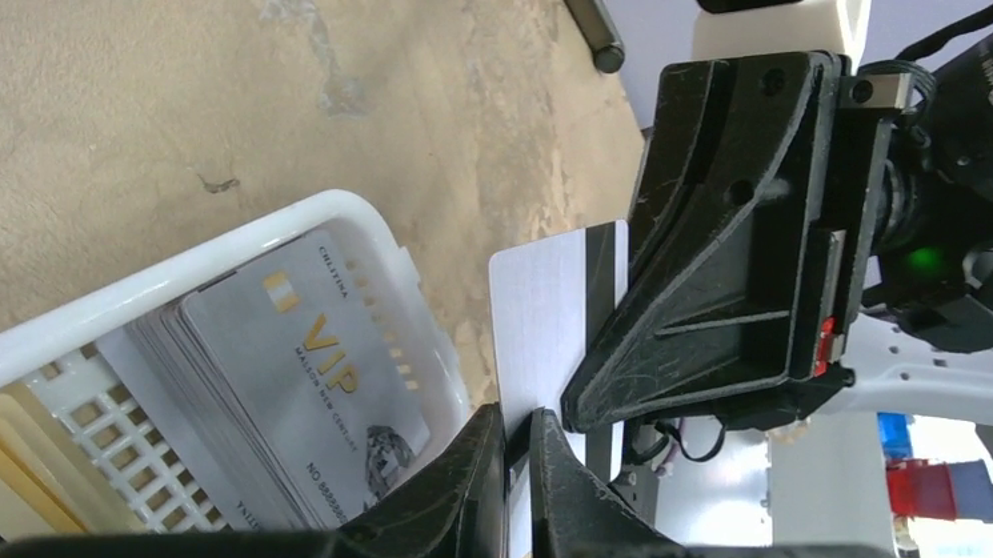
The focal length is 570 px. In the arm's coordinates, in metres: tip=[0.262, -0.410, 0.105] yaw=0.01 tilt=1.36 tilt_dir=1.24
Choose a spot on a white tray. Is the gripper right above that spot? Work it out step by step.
White tray: at (41, 353)
Spot straight below the gripper: (350, 436)
Error right in the image ≈ -0.084 m
Error up in the image ≈ 0.005 m
Image right, in the arm's axes = (cos(yaw), sin(yaw)) = (cos(0.01), sin(0.01)) = (1.000, 0.010)
Image up, in the arm's axes = (-sin(yaw), cos(yaw)) = (-0.010, 1.000)
Move = error right · image right + error up · image up = -0.084 · (1.000, 0.010) + 0.005 · (-0.010, 1.000) = (-0.084, 0.004) m
Target = tip + move = (0.262, -0.410) + (-0.084, 0.004) = (0.178, -0.406) m
Length of the move = √((-0.084)² + 0.004²) = 0.084 m
Lined up (within 0.02 m)? 0.084 ≥ 0.02, so no
